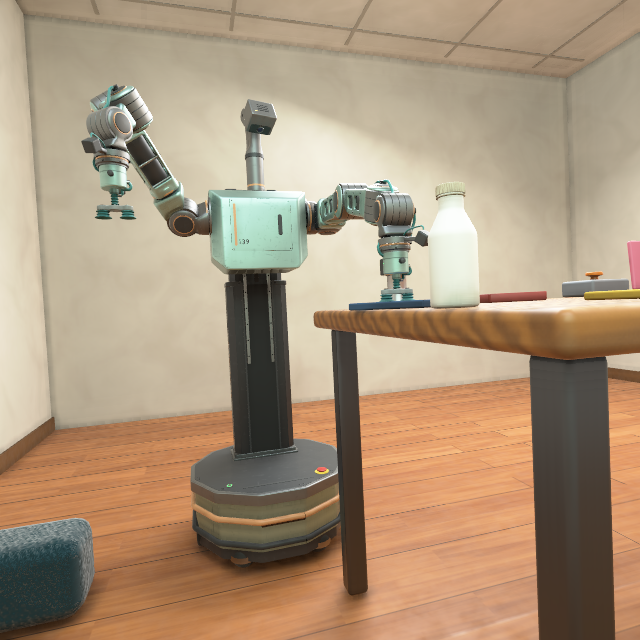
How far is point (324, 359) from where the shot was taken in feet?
12.195

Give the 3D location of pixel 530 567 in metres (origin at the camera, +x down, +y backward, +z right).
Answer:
(0.742, -1.288, 0.631)

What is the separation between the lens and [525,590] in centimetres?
118.8

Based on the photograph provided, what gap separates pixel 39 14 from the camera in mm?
3079

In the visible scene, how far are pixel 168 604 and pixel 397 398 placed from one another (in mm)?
2675

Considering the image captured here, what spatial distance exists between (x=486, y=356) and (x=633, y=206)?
180.7 cm

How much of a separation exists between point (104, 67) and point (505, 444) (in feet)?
12.399

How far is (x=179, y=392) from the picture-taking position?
3397 millimetres

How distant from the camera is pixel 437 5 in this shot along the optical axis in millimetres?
3192

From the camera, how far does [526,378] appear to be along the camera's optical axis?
4249 millimetres

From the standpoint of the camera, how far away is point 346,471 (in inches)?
46.56

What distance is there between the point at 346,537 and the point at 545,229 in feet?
13.495

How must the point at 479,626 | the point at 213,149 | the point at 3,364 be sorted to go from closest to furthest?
the point at 479,626
the point at 3,364
the point at 213,149

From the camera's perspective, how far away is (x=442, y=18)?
3342 mm

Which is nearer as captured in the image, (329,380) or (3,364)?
(3,364)

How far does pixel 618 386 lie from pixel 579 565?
3980 millimetres

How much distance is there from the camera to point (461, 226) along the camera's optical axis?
60.4cm

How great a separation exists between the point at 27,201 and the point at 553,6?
4103 mm

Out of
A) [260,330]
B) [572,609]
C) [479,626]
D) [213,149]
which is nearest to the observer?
[572,609]

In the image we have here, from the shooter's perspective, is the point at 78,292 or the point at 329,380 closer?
the point at 78,292

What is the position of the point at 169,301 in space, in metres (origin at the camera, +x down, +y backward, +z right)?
(-0.145, -3.365, -1.178)

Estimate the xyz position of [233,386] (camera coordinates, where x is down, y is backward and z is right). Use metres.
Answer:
(0.250, -1.616, -0.325)

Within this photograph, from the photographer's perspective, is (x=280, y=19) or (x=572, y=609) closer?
(x=572, y=609)
